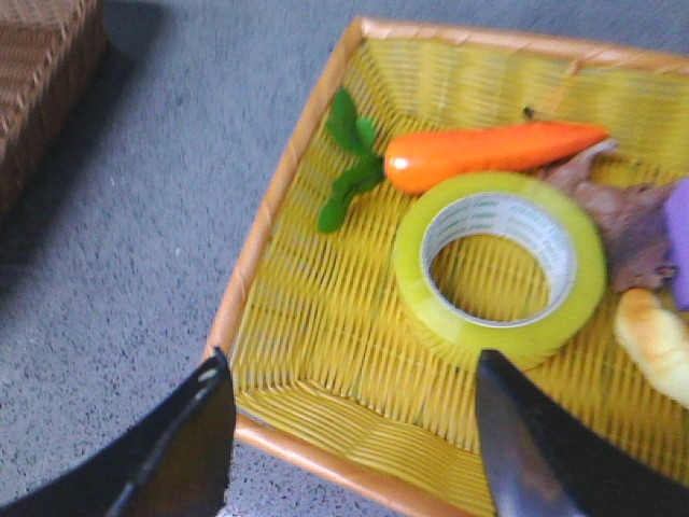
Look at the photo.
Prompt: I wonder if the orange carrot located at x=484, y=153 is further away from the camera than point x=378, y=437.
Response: Yep.

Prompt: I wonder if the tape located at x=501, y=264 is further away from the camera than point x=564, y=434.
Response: Yep.

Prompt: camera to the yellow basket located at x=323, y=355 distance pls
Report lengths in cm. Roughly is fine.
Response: 33 centimeters.

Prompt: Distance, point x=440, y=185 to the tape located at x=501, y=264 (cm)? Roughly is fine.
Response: 7 centimeters.

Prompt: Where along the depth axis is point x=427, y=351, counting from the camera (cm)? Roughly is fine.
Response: 32 centimeters.

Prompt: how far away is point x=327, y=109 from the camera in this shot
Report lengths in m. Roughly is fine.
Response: 0.35 meters.

